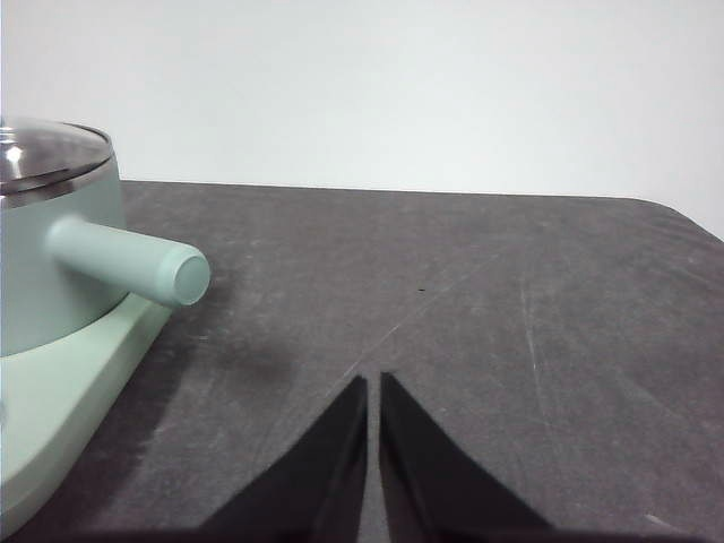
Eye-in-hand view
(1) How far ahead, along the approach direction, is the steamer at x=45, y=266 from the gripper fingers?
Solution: 14.4 centimeters
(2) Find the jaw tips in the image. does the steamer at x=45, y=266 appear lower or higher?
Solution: higher
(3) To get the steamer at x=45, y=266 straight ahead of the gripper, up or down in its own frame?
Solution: down
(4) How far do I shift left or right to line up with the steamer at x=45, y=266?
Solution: 16.9 centimeters left
